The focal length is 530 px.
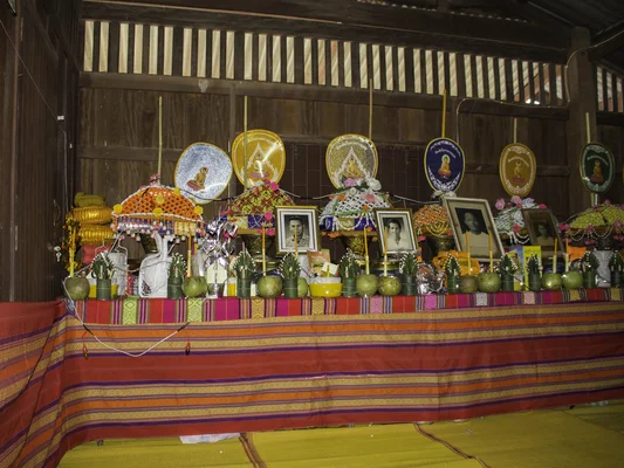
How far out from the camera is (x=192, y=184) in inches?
176

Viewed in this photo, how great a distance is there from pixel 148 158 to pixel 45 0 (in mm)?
1596

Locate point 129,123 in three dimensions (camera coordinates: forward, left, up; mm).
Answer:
(4460, 1563, 947)

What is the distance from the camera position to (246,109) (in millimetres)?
4683

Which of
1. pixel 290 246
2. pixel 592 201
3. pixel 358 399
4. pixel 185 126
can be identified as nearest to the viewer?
pixel 358 399

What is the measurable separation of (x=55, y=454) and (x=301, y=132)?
3.34m

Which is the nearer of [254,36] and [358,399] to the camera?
[358,399]

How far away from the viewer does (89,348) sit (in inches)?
106

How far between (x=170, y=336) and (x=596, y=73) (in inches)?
213

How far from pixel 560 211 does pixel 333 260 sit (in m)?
2.55

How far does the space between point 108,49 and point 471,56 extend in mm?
3528

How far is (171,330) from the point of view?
9.08 ft

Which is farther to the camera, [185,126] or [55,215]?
[185,126]

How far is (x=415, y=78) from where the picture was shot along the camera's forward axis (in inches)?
207

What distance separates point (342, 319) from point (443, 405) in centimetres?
79

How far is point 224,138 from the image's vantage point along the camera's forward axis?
4635 millimetres

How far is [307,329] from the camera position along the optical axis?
9.61ft

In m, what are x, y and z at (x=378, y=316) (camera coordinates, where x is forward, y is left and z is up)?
(3.05, -0.38, -0.48)

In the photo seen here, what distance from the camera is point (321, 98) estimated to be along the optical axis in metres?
4.90

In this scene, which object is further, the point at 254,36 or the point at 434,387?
the point at 254,36

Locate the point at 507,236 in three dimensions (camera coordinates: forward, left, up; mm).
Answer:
(4553, -1677, -25)

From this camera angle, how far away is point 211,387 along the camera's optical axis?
279 centimetres

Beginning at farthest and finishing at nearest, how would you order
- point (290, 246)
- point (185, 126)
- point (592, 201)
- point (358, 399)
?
1. point (592, 201)
2. point (185, 126)
3. point (290, 246)
4. point (358, 399)
